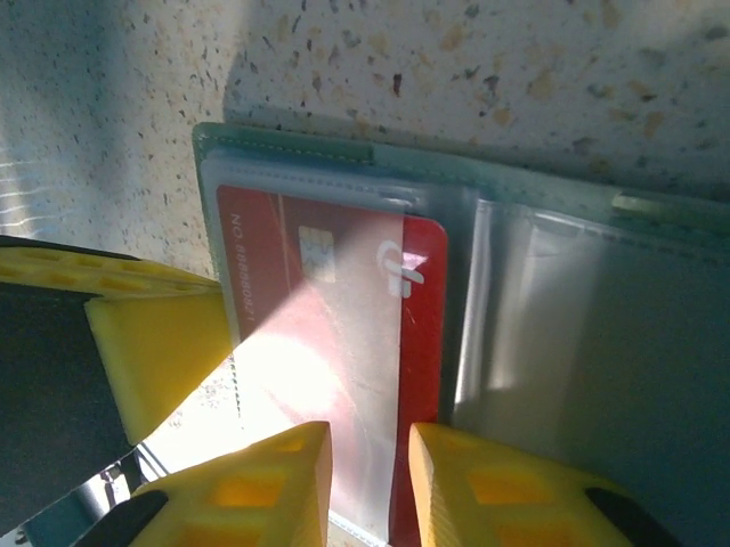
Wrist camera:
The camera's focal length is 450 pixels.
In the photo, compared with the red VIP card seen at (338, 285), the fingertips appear lower.
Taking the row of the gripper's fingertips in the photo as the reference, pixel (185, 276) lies above it.
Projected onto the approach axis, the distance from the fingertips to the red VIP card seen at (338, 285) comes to 0.4 in.
